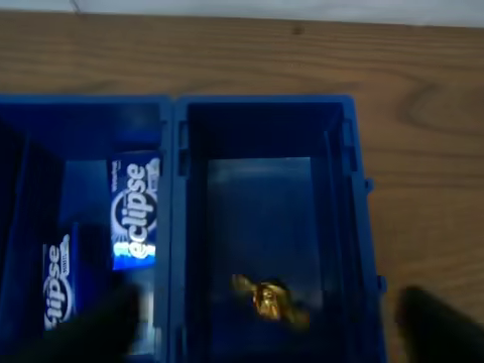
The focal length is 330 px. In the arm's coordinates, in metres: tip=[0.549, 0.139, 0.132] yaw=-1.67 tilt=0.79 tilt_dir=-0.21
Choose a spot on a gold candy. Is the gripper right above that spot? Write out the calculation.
Gold candy: at (271, 299)
Going straight down, the gripper lands at: (255, 283)
Offset right in the picture ≈ 0.011 m
Offset up in the picture ≈ -0.011 m
Picture right, in the arm's axes = (cos(yaw), sin(yaw)) = (cos(-1.67), sin(-1.67)) = (-0.099, -0.995)
Picture up, in the arm's axes = (-sin(yaw), cos(yaw)) = (0.995, -0.099)
Move = offset right × picture right + offset up × picture up = 0.011 × (-0.099, -0.995) + (-0.011) × (0.995, -0.099) = (-0.012, -0.010) m
Target = tip + move = (0.549, 0.139) + (-0.012, -0.010) = (0.537, 0.129) m
Distance to move = √((-0.012)² + (-0.010)²) = 0.016 m
Lined up (within 0.02 m)? 0.016 < 0.02, so yes
